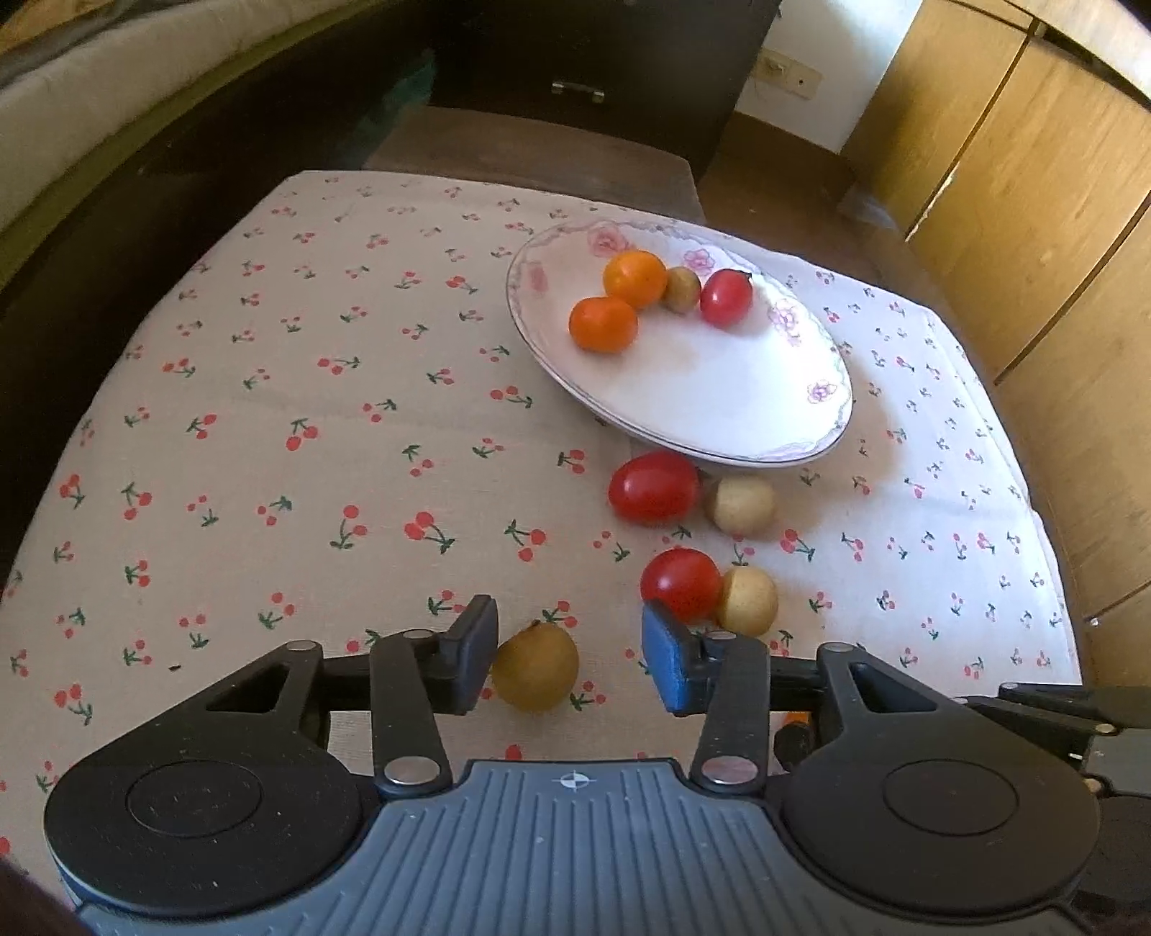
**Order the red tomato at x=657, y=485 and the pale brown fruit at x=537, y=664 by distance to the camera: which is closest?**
pale brown fruit

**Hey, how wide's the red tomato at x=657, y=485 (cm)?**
3.7

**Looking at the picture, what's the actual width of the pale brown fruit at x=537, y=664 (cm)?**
3.0

